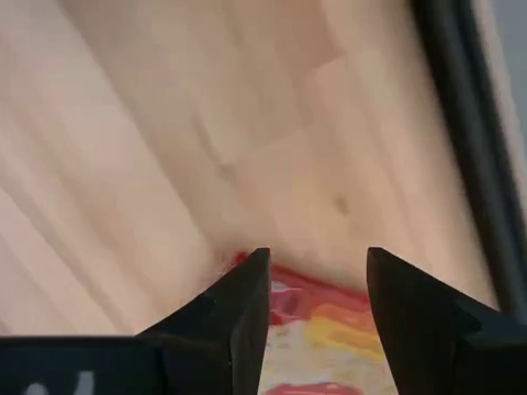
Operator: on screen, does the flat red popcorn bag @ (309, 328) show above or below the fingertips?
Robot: below
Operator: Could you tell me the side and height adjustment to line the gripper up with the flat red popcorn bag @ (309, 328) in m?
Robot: left by 0.002 and down by 0.063
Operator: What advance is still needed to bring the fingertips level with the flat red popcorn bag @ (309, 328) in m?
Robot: 0.043
